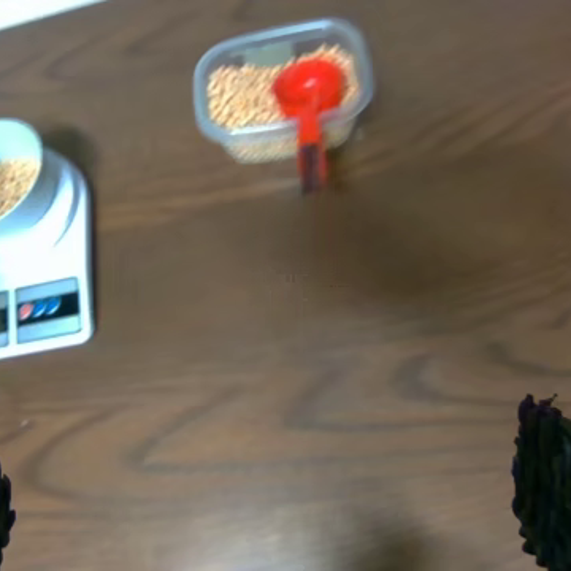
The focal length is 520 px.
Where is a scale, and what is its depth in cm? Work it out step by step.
Location: (15, 303)
Edge pixels: (0, 119), (22, 354)
Size in the image = sqrt((22 - 0)^2 + (354 - 119)^2) = 236 px
Real size: about 22.7 cm
Depth = focal length * real size / size in the image = 520 * 22.7 / 236 = 50.0 cm
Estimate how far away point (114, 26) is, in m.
0.639
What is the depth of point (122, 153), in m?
0.560
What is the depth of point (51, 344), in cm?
47.3
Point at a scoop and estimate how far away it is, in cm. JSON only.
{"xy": [311, 80], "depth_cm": 47.5}
